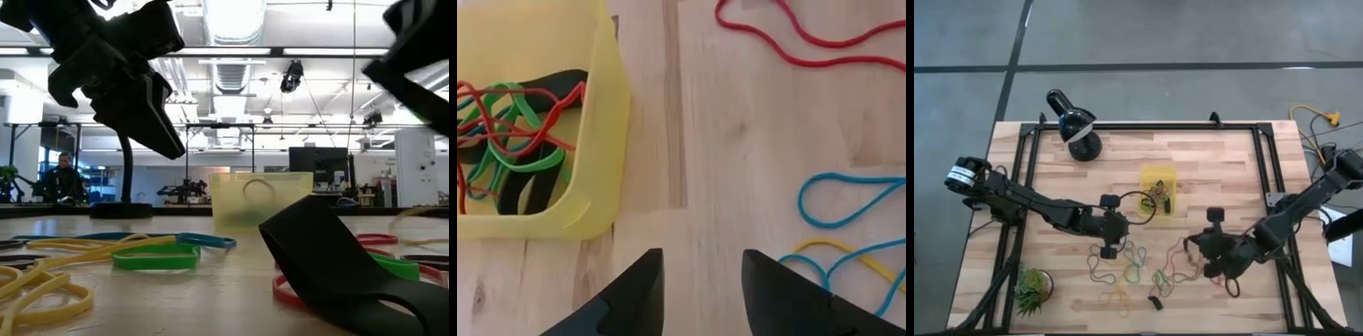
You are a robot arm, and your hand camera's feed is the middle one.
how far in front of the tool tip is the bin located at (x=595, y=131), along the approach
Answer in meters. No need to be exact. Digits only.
0.07
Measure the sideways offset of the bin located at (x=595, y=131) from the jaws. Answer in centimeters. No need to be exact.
5 left
